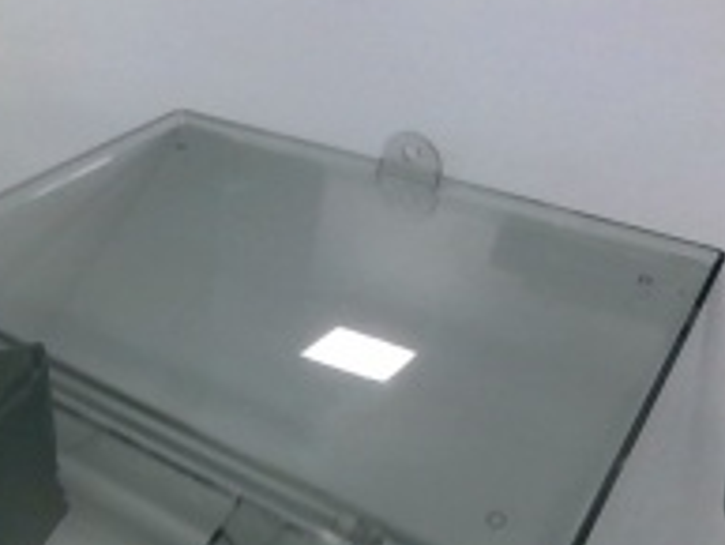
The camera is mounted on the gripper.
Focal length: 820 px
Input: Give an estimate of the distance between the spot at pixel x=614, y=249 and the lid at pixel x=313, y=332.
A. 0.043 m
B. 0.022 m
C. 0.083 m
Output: C
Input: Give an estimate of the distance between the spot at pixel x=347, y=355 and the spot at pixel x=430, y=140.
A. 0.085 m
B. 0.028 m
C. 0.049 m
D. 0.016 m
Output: A
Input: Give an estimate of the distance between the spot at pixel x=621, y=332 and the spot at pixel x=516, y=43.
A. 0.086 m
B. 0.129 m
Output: B
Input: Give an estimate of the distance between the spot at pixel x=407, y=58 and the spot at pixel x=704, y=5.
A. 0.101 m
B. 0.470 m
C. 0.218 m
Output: A
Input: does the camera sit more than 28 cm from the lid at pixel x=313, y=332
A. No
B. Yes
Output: A
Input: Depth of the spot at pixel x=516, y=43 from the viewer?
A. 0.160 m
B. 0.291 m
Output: B
